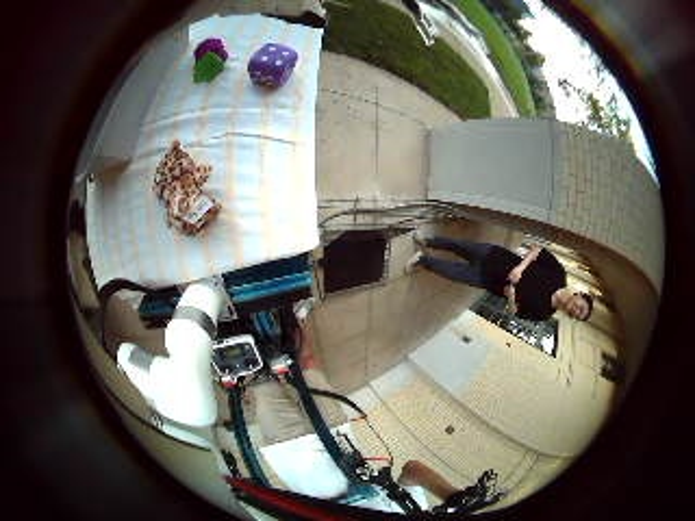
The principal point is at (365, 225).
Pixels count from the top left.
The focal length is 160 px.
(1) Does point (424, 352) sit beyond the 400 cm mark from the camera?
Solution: No
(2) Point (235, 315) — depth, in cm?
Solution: 33.9 cm, roughly.
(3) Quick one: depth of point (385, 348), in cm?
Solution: I'd estimate 204.2 cm.
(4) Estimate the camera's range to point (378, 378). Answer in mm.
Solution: That's 2268 mm.
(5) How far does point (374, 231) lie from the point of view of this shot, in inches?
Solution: 24.3 in.
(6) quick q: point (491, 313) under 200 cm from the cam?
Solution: No
